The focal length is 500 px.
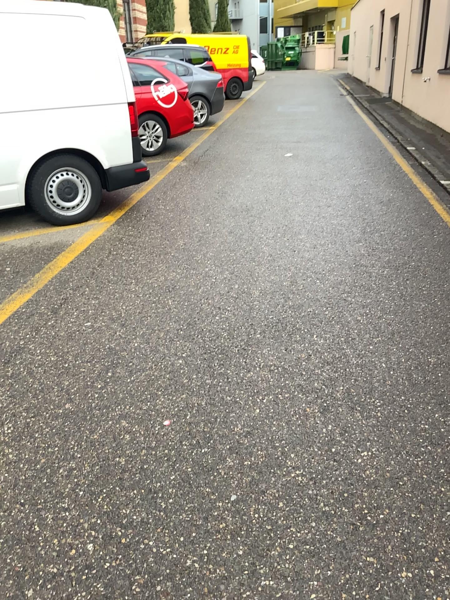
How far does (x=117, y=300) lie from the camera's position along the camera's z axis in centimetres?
339

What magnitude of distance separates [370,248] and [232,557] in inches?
122

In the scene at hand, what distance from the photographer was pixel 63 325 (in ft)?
10.0

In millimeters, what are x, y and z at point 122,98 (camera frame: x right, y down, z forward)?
(-970, -1852, 4734)

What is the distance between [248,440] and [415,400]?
0.85m

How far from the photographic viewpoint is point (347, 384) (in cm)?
252

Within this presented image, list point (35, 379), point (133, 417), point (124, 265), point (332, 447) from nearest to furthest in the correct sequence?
point (332, 447) < point (133, 417) < point (35, 379) < point (124, 265)

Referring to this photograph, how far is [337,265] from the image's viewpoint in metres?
3.94

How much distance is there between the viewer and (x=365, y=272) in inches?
150

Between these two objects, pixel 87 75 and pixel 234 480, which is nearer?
pixel 234 480

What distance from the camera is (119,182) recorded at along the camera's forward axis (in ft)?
16.4

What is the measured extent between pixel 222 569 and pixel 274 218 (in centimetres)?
369

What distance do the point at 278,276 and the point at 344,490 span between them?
2.04 m

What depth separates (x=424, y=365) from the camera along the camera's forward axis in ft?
8.73

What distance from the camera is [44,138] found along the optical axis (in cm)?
436

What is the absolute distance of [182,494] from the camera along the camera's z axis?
1883mm

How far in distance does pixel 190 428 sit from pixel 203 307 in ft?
3.89

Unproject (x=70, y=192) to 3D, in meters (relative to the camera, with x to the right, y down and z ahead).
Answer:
(-1.44, -0.95, 4.67)

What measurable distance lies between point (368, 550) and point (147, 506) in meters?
0.79

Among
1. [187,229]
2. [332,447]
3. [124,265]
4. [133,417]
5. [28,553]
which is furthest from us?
[187,229]

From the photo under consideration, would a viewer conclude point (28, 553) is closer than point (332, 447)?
Yes

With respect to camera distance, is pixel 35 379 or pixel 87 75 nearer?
pixel 35 379

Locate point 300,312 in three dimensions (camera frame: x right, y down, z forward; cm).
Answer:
(49, 12, 324)
